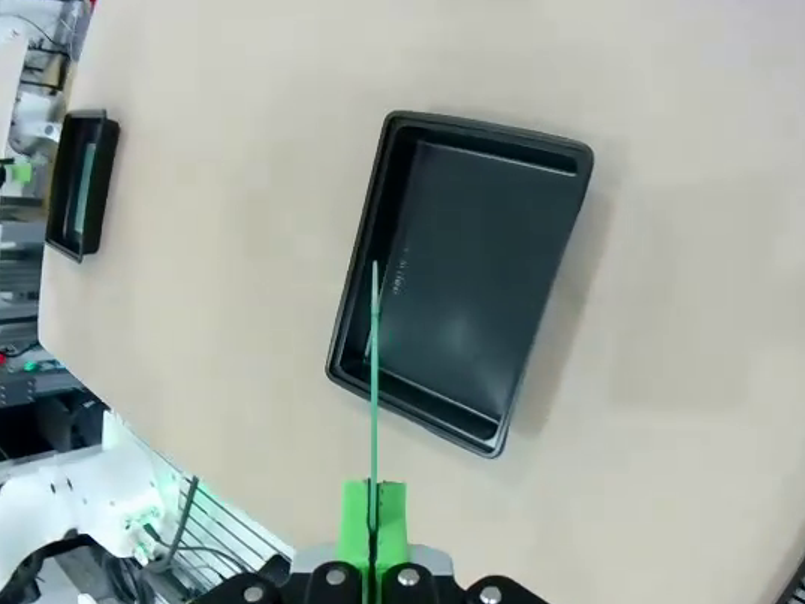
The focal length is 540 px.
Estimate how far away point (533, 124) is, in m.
0.305
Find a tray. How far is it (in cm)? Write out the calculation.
Pixel: (473, 204)
Edges: (413, 420), (493, 126)
Size in pixels = √((493 - 413)² + (420 - 126)²) = 305 px
Physical size ≈ 19.1 cm
Depth = focal length × physical size / size in pixels = 540 × 19.1 / 305 = 33.8 cm
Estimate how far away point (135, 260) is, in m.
0.559
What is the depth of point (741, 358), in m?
0.250
